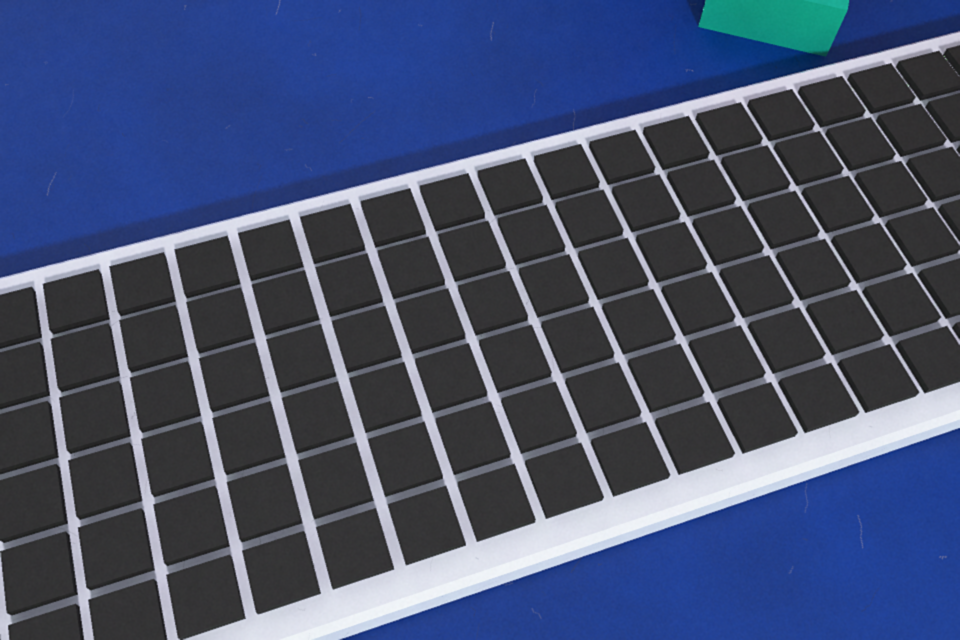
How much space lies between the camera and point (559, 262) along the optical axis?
285 mm

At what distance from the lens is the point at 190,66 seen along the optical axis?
0.342 meters

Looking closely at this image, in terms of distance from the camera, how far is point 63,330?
27.3cm

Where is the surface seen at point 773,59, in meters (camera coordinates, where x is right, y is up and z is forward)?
(0.107, 0.095, 0.350)

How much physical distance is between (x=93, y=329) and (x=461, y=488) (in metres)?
0.114

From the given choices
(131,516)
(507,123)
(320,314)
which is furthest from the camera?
(507,123)

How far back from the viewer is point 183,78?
1.113 feet

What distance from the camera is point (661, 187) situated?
29.9cm

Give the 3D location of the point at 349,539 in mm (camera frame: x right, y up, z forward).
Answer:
(-33, -56, 243)

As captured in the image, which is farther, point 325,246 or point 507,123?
point 507,123

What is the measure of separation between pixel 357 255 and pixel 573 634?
0.124 meters

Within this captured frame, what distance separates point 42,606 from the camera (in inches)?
9.30

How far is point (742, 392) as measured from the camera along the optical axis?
265 millimetres

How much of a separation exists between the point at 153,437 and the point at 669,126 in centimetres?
18.4

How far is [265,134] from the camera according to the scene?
1.075 feet

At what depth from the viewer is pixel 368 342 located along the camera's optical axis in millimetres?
271

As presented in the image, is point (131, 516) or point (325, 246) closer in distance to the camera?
point (131, 516)

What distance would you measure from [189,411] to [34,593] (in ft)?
0.189

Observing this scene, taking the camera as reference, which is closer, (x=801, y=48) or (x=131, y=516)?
(x=131, y=516)

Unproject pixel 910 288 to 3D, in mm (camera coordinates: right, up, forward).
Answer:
(127, 9, 283)

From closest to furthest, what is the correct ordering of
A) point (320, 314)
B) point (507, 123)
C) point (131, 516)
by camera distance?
point (131, 516), point (320, 314), point (507, 123)

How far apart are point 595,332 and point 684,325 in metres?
0.026
